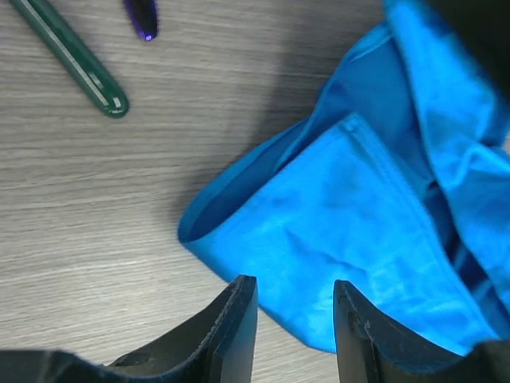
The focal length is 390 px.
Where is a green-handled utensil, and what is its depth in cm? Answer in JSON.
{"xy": [94, 80], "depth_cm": 17.7}
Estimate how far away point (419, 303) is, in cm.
31.6
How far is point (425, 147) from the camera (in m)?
0.232
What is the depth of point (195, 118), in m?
0.213
